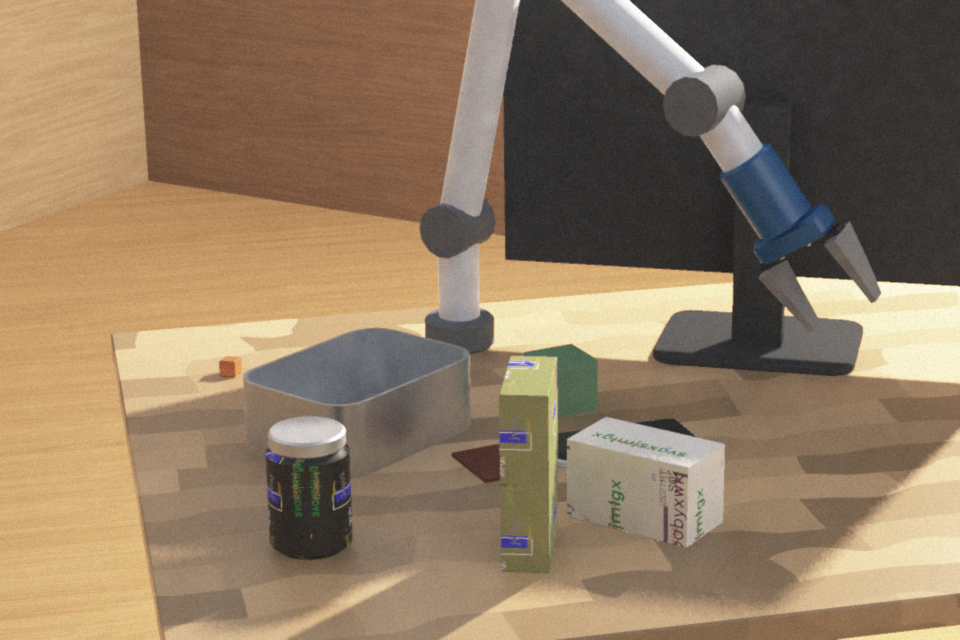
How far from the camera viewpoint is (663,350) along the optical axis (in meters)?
2.333

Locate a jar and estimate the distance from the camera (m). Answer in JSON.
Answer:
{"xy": [309, 488], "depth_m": 1.825}

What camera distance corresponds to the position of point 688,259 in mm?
2358

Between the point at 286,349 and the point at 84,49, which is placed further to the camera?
the point at 84,49

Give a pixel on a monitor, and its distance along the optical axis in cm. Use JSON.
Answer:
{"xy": [664, 192], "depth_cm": 234.1}

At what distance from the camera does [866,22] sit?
2.229 m

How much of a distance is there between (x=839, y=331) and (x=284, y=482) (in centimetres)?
80.9

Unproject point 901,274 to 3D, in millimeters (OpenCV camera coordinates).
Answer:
(458, -49, 2303)

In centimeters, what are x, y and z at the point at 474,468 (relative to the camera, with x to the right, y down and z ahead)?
(-0.5, 14.2, 203.5)

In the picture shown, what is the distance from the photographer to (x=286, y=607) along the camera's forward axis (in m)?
1.765

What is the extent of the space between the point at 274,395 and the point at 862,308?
0.794 m

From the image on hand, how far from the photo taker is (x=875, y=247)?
2301 mm

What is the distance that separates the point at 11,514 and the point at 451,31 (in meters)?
1.991

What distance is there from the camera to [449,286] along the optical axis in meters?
2.349

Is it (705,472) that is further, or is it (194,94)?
(194,94)

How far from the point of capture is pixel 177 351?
238.5cm

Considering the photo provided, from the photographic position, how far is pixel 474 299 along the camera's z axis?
236.0 centimetres

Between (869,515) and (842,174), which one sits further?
(842,174)

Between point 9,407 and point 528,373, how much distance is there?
257.5 centimetres
